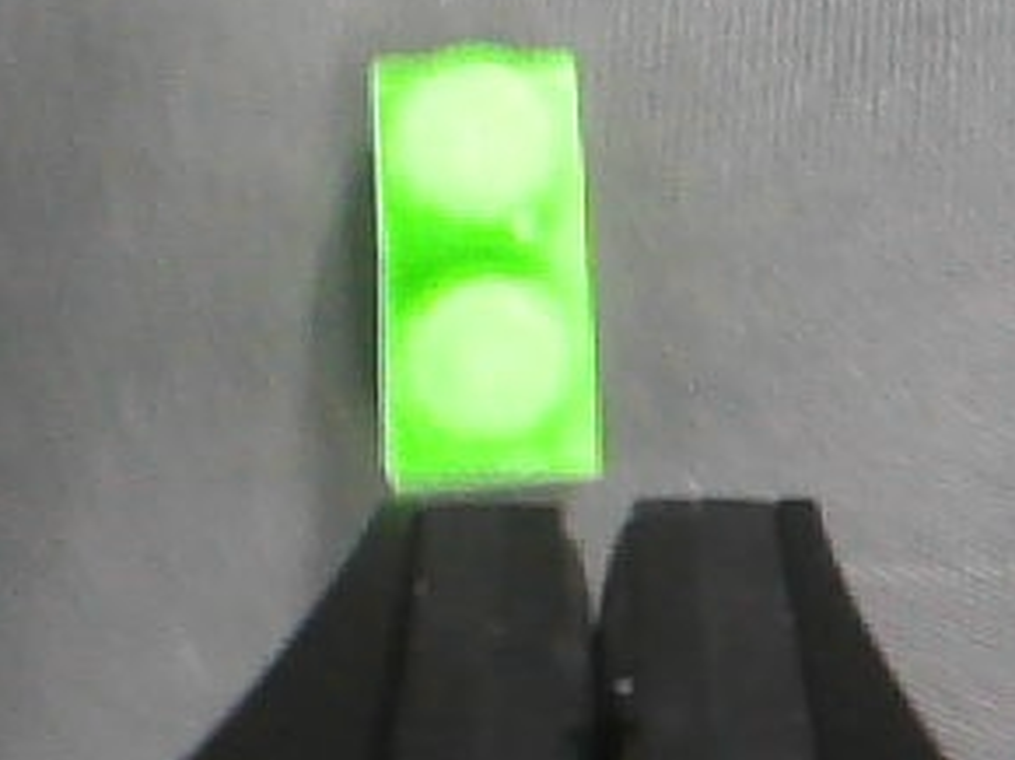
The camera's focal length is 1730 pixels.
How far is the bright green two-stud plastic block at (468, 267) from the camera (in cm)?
26.0
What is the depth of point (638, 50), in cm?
30.1
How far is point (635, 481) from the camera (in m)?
0.286
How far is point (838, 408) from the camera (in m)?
0.294
